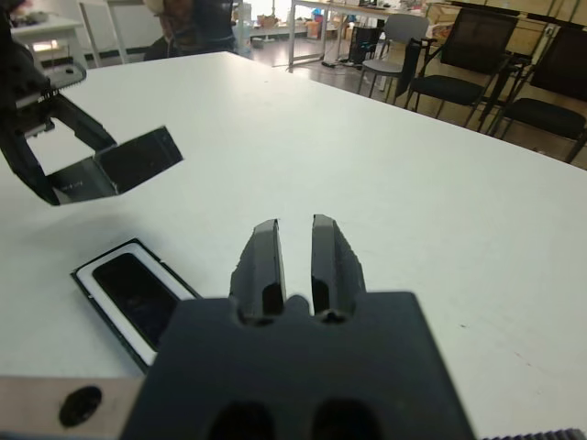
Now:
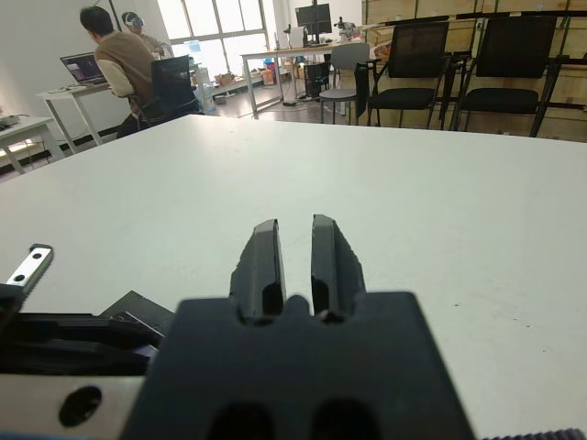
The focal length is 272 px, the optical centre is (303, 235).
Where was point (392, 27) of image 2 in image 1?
[457, 9]
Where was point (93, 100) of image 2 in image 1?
[127, 13]
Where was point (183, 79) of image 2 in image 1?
[224, 11]
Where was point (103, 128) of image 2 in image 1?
[131, 46]
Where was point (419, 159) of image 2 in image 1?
[455, 160]
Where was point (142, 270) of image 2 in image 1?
[149, 210]
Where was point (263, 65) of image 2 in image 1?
[311, 15]
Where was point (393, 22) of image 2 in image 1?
[461, 3]
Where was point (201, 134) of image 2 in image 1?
[233, 77]
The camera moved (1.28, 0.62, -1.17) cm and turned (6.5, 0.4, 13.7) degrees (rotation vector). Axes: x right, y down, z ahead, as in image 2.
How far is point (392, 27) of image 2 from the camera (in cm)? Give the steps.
Same point in image 1: (457, 9)
Lens distortion: small
Corrected for the turn = (457, 9) rotated by (-6.5, -0.4, -13.7) degrees = (392, 31)
Parallax in y = 31 - 27 = 4 px, too small to triangulate
Estimated depth ≈ 220.8 cm
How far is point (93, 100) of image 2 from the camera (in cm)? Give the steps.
Same point in image 1: (127, 13)
Lens distortion: too large to triangulate
Estimated depth ≈ 302.3 cm
